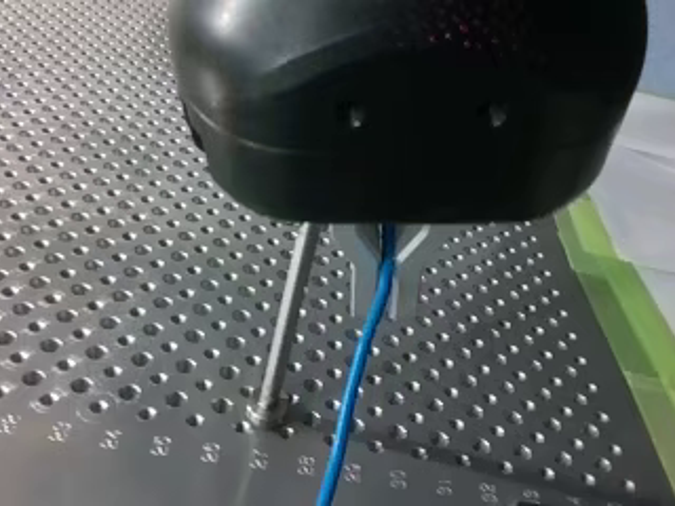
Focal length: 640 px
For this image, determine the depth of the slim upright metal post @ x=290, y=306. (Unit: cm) Estimated at 24.2 centimetres.
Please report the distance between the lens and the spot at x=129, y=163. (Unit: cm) Around 42.7 centimetres.
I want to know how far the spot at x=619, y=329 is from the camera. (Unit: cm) About 39.0 centimetres from the camera.
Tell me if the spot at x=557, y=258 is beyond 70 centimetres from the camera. no
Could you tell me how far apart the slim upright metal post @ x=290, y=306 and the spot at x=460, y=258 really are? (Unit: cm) About 20.2 centimetres.
